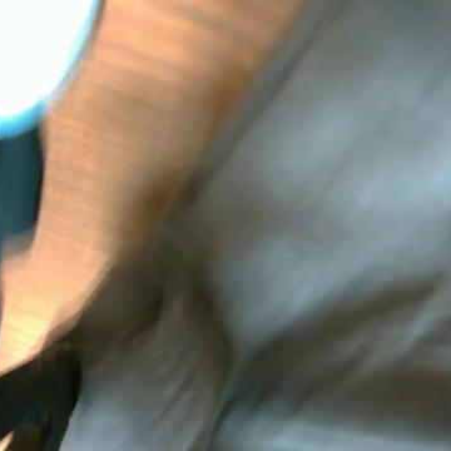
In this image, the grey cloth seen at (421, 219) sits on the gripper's right.
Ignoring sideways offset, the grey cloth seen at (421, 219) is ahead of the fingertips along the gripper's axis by 4.0 centimeters.
